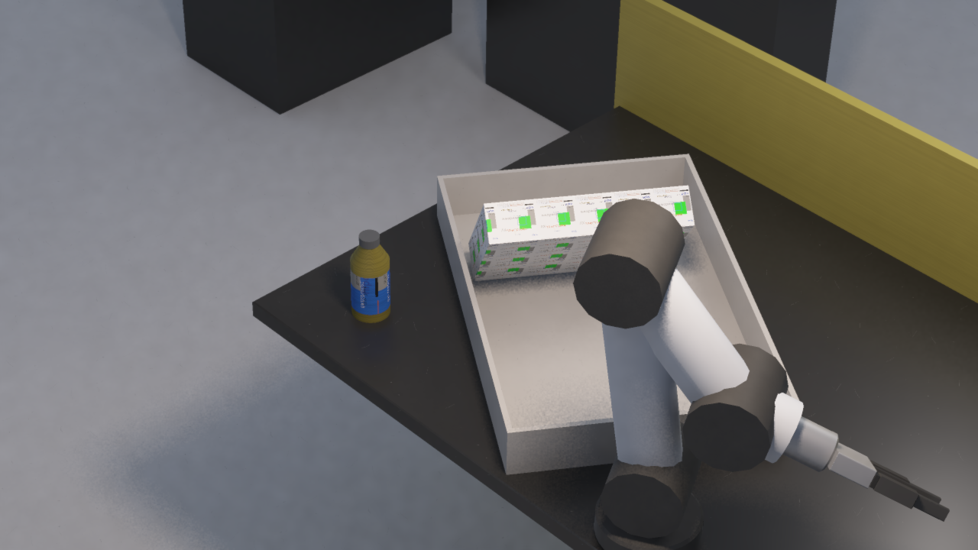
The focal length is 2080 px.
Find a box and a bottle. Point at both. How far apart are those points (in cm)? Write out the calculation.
Box: at (554, 231), depth ≈ 293.9 cm
Bottle: at (370, 279), depth ≈ 298.7 cm
Offset in the image plane ≈ 27.2 cm
Depth offset = 298.7 - 293.9 = 4.8 cm
Straight-line distance = sqrt(offset in the image plane^2 + depth offset^2) = sqrt(27.2^2 + 4.8^2) = 27.6 cm
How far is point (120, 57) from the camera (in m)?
4.940
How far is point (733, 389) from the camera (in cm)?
247.4
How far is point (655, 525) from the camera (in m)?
2.611
